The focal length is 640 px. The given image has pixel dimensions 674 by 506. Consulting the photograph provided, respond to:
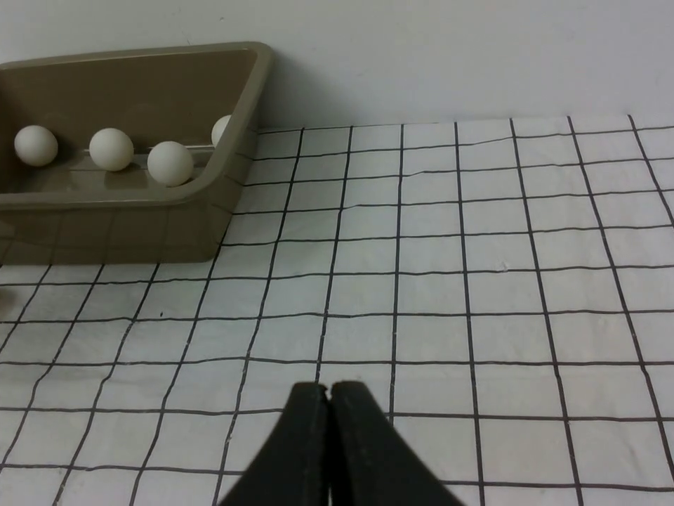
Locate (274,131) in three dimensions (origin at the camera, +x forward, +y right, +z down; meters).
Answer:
(0.632, -0.062, -0.121)

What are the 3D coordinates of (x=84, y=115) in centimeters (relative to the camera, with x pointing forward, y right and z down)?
(62.3, -24.9, -13.6)

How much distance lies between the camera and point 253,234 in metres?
0.52

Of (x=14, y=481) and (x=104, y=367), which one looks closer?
(x=14, y=481)

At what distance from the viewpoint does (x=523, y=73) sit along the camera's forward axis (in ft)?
1.84

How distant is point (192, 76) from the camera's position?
58.1 centimetres

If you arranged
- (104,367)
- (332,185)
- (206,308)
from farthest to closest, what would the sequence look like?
(332,185), (206,308), (104,367)

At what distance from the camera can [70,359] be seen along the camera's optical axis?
441 mm

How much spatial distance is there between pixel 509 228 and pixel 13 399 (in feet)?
1.22

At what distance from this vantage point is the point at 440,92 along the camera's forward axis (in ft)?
1.91

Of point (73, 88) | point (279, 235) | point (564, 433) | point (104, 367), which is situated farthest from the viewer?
point (73, 88)

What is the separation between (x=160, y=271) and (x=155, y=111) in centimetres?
19.1

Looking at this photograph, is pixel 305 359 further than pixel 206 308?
No

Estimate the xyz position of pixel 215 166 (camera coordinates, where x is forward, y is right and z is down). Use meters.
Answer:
(0.436, -0.084, -0.059)

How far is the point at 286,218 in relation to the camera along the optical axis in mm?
528

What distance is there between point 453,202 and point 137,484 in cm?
31.1

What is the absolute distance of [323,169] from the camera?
572 millimetres

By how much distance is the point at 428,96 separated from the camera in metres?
0.59

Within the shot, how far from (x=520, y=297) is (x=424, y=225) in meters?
0.10

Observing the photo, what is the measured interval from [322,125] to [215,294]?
0.23 metres

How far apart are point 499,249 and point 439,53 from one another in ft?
0.64

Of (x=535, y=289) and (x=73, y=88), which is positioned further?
(x=73, y=88)

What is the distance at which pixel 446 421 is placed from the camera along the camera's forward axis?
0.37m
